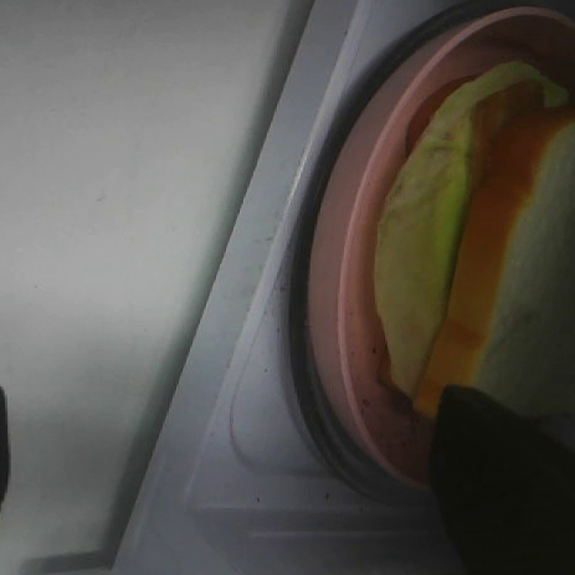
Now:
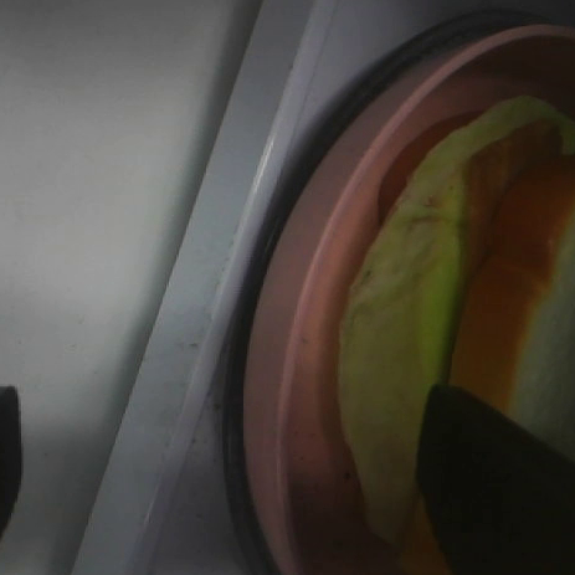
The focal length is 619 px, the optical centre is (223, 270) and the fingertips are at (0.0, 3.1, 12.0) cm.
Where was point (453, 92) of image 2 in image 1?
[465, 57]
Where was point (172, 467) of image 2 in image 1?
[249, 329]
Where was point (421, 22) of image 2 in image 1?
[441, 4]
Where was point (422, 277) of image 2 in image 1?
[438, 192]
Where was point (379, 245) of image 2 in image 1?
[408, 166]
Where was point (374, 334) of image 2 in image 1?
[402, 233]
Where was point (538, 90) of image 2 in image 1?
[528, 58]
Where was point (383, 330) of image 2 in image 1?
[408, 231]
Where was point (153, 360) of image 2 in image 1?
[233, 254]
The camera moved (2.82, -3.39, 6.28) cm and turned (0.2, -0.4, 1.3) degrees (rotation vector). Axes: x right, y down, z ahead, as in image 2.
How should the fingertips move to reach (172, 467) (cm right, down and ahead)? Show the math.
Match in image 1: (249, 329)
Lens distortion: small
Without the rotation = (249, 329) rotated by (-0.2, 0.4, -1.3) degrees = (255, 331)
Shift in y = 331 − 467 = -136 px
Pixels from centre = 331 − 270 = 61 px
Depth = (focal length × move down − pixels from centre × move ahead) ÷ shift = (619 × (-3.39) − 61 × 6.28) ÷ (-136) = (-2098.41 − 383.08) ÷ (-136) = -2481.49 ÷ (-136) = 18.2 cm
Right of the camera = (x − centre x) × depth ÷ focal length = (172 − 223) × 18.2 ÷ 619 = -1.5 cm
Down from the camera = (y − centre y) × depth ÷ focal length = (467 − 270) × 18.2 ÷ 619 = 5.8 cm
Offset = (right, down, depth) − fingertips = (-1.5, 5.8, 18.2) − (0.0, 3.1, 12.0) = (-1.5, 2.7, 6.2) cm
Would the fingertips close on that exact spot? no
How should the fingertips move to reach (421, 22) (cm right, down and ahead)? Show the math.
Match in image 1: (441, 4)
Lens distortion: small, but the point shifts too little to triangulate reliably
Depth by eye ≈ 21.8 cm
Right of the camera ≈ 6.9 cm
Down from the camera ≈ -8.6 cm
Offset = (right, down, depth) − fingertips = (6.9, -8.6, 21.8) − (0.0, 3.1, 12.0) = (6.9, -11.7, 9.8) cm
Would the fingertips close on that exact spot? no
